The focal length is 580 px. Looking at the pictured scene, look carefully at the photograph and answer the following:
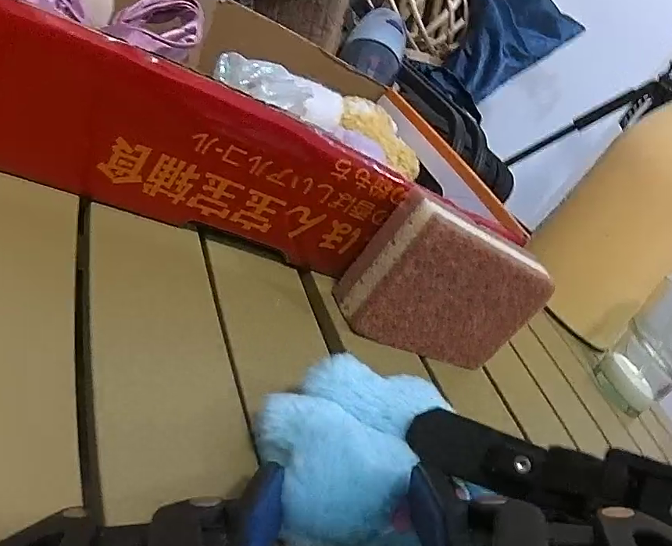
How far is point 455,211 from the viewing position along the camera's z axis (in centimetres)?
27.8

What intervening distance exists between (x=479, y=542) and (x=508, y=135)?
51.56 inches

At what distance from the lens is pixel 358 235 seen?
0.295m

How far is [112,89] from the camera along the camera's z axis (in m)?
0.205

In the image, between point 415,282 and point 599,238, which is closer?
point 415,282

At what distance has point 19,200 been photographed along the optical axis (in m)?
0.207

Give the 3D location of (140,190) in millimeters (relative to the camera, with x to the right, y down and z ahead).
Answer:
(-84, -37, 240)

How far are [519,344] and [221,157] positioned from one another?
27.2 cm

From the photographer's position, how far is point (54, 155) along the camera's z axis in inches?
8.45

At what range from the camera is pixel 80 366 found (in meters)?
0.174

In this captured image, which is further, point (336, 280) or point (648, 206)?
point (648, 206)

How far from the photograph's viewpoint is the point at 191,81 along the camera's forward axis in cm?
21.6

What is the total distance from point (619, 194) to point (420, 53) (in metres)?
0.504

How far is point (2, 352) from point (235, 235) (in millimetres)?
140

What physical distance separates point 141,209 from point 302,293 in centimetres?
8.9

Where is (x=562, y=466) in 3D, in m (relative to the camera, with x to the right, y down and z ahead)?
(0.060, 0.051, 0.140)

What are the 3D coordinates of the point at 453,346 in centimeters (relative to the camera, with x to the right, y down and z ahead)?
(6.4, 3.9, 31.1)

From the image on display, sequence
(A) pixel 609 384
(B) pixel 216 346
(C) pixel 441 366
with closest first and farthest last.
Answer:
(B) pixel 216 346 < (C) pixel 441 366 < (A) pixel 609 384

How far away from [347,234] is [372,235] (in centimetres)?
1.4

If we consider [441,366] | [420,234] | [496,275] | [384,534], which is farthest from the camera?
[441,366]

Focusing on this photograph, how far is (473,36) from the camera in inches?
34.55

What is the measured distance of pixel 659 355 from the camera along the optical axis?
0.442 m
